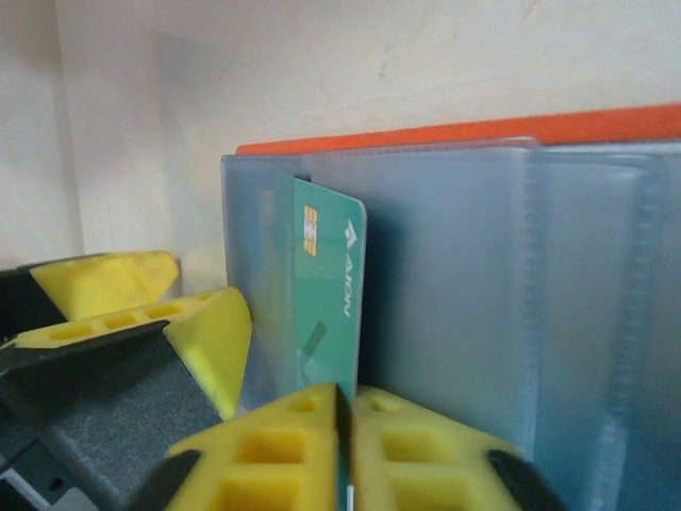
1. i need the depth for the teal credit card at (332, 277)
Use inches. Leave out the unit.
3.6
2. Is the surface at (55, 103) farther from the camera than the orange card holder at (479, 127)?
Yes
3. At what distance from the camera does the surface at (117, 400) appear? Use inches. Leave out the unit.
4.0
